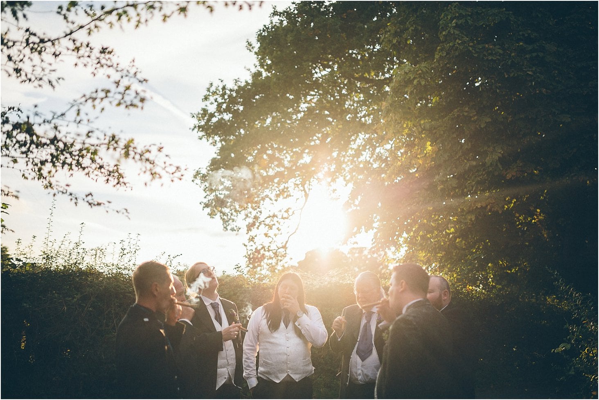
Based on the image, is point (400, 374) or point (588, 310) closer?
point (400, 374)

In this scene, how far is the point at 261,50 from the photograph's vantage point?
1406cm

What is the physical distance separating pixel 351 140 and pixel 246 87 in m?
4.27

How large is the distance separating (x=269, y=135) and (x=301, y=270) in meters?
4.78

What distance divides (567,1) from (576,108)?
3.55 m

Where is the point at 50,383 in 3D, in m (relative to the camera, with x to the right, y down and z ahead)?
(-4.13, 3.04, 7.00)

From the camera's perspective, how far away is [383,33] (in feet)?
39.6

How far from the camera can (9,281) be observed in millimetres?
7289

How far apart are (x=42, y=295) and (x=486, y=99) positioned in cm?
979

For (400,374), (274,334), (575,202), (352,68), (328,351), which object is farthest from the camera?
(352,68)

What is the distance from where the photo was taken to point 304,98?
14664mm

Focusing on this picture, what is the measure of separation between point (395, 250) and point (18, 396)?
943 cm

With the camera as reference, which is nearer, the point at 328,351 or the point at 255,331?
the point at 255,331

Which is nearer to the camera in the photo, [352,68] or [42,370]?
[42,370]

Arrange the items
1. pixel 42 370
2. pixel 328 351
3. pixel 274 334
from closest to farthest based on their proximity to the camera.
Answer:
pixel 274 334, pixel 42 370, pixel 328 351

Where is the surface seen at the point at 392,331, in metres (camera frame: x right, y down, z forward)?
(0.72, 1.01, 3.24)

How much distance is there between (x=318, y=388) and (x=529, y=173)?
22.1ft

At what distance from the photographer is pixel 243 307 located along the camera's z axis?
30.1 ft

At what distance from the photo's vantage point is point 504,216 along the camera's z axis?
36.6 ft

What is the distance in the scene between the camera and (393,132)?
1077 centimetres

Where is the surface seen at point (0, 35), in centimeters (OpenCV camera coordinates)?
(-329, -180, 464)

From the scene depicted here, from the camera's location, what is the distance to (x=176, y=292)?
3.85 meters

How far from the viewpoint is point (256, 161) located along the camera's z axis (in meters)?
14.9
